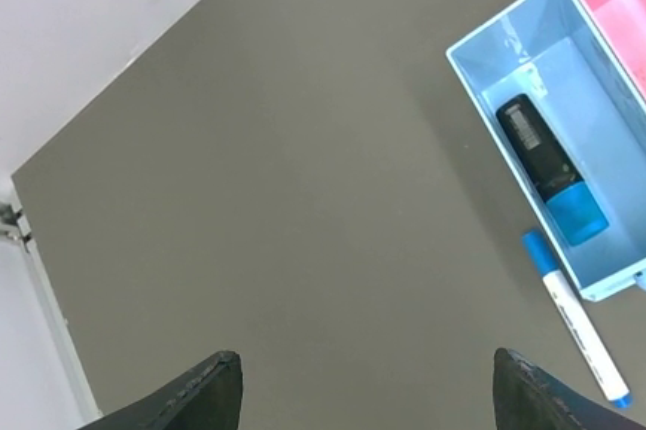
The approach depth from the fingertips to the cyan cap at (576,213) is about 18.5 centimetres.
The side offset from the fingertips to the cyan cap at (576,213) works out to 13.0 centimetres to the right.
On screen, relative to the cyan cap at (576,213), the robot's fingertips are lower.
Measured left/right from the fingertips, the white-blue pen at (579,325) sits 13.5 centimetres to the right.
